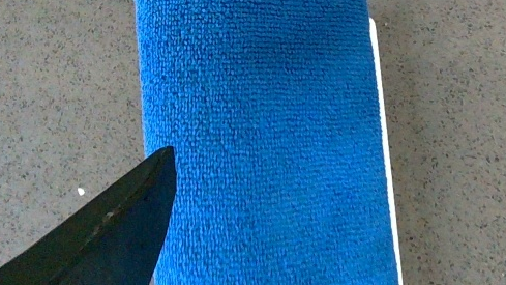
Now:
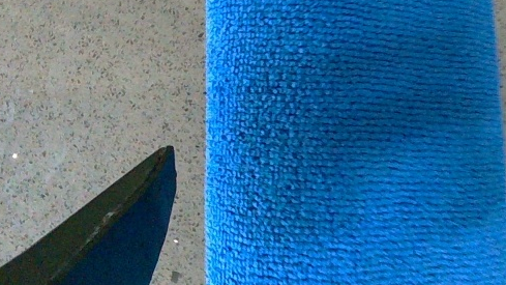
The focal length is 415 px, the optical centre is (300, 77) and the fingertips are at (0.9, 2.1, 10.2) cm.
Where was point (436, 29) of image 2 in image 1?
out of view
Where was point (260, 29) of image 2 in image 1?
out of view
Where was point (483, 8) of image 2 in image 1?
out of view
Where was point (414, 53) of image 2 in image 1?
[293, 7]
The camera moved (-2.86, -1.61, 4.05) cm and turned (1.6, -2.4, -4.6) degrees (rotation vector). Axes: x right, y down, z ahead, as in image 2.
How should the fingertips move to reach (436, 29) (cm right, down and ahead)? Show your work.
Match in image 1: out of view, so can't triangulate
Estimated depth ≈ 12.8 cm
Right of the camera = (x - centre x) × depth / focal length = (436 - 300) × 12.8 / 415 = 4.2 cm
Down from the camera = (y - centre y) × depth / focal length = (29 - 77) × 12.8 / 415 = -1.5 cm
From the fingertips = (right, down, depth) - fingertips = (4.2, -1.5, 12.8) - (0.9, 2.1, 10.2) = (3.3, -3.6, 2.6) cm
Between the fingers? no
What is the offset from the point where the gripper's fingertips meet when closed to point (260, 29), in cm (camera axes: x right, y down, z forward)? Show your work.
Match in image 1: out of view, so can't triangulate
Estimated depth ≈ 11.9 cm
Right of the camera = (x - centre x) × depth / focal length = (260 - 300) × 11.9 / 415 = -1.1 cm
Down from the camera = (y - centre y) × depth / focal length = (29 - 77) × 11.9 / 415 = -1.4 cm
From the fingertips = (right, down, depth) - fingertips = (-1.1, -1.4, 11.9) - (0.9, 2.1, 10.2) = (-2.0, -3.5, 1.7) cm
Between the fingers? no
